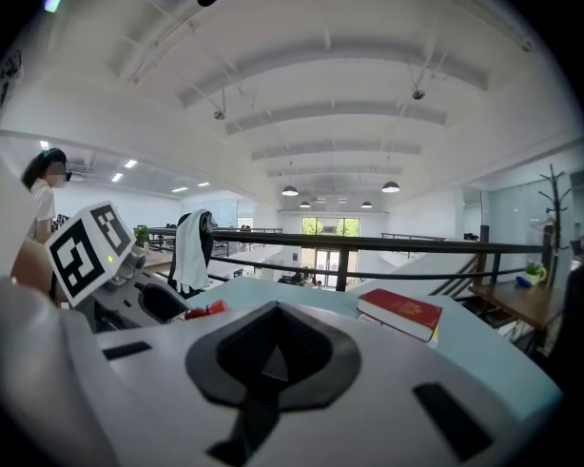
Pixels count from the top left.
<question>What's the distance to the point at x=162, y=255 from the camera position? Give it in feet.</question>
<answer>3.7 ft</answer>
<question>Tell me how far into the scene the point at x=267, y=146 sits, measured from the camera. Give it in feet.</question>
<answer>14.3 ft</answer>
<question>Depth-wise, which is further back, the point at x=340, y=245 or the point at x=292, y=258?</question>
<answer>the point at x=292, y=258</answer>
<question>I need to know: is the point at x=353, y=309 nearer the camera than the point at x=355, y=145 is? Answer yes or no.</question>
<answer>yes</answer>
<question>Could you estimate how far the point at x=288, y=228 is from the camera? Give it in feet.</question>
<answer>22.4 ft</answer>
